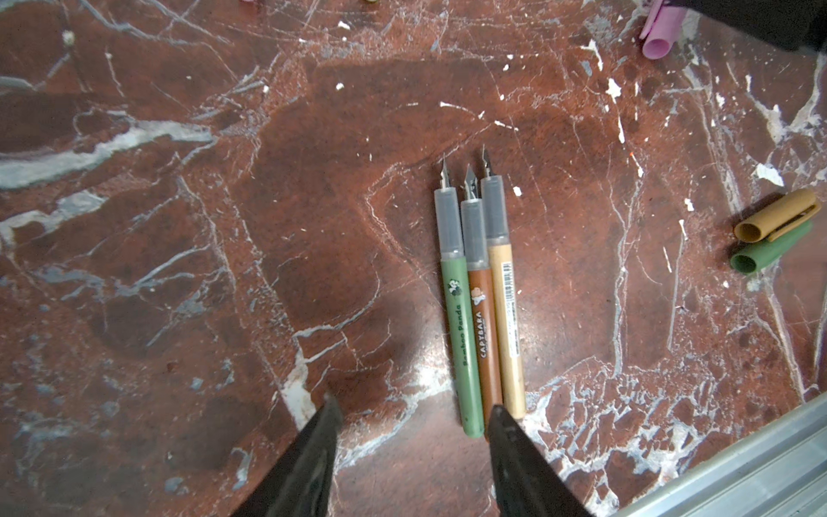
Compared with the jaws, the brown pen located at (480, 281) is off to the right.
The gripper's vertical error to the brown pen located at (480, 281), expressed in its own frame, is 0.018 m up.
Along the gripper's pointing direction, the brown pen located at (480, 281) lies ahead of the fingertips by 0.055 m.
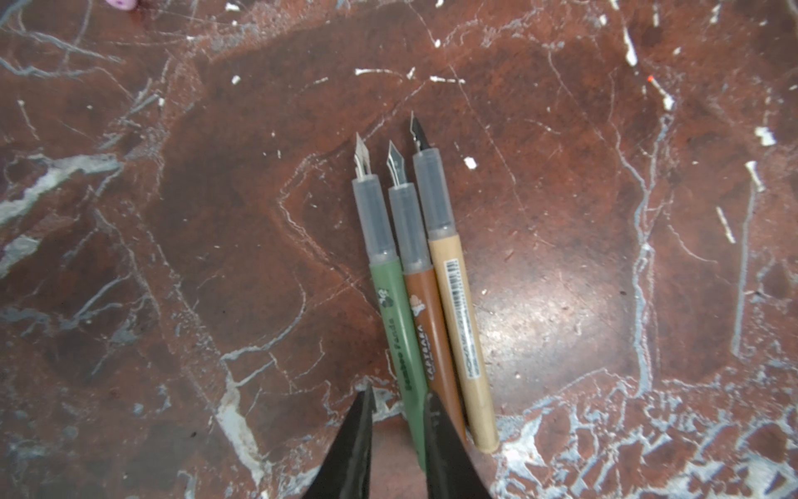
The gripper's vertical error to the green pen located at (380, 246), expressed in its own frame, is 0.042 m up.
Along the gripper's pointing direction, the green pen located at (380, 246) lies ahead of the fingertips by 0.032 m.
